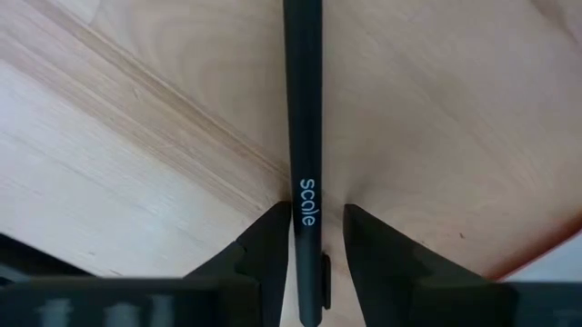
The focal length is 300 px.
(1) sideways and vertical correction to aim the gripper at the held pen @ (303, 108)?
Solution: 7 millimeters to the left, 41 millimeters up
